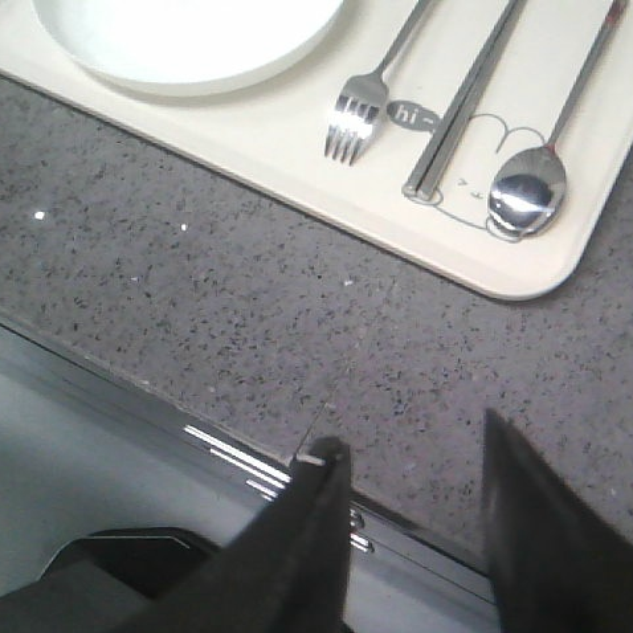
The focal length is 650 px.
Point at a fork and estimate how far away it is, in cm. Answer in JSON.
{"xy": [363, 98], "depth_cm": 34.8}
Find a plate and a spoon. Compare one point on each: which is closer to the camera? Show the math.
Plate: pixel (160, 47), depth ≈ 37.2 cm
Spoon: pixel (531, 184), depth ≈ 32.8 cm
Comparison: 32.8 < 37.2
Closer: spoon
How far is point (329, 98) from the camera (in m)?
0.36
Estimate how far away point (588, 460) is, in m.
0.28
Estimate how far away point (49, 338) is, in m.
0.30
